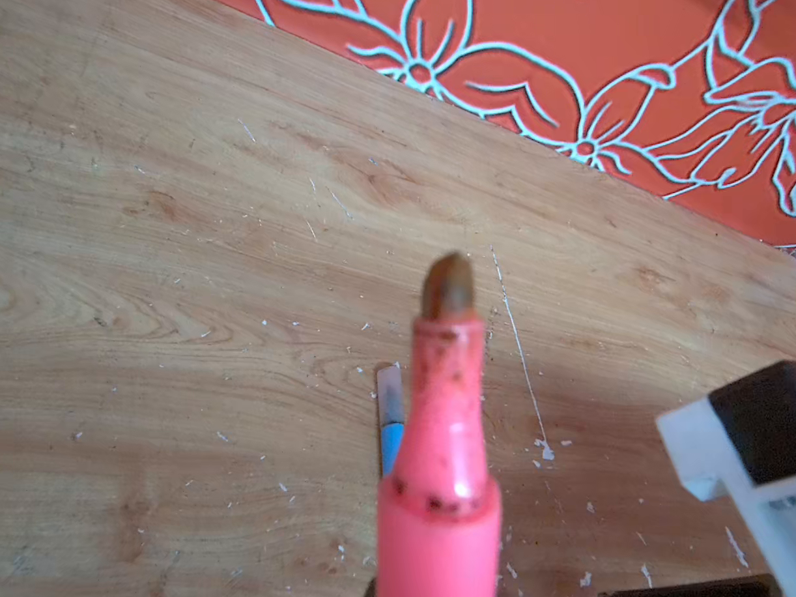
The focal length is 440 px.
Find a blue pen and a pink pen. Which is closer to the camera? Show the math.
Blue pen: pixel (389, 376), depth ~ 27.8 cm
Pink pen: pixel (437, 493), depth ~ 4.8 cm
Compare the depths: 4.8 < 27.8
Closer to the camera: pink pen
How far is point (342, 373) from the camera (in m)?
0.274
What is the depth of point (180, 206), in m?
0.284
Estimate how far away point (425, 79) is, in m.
0.495
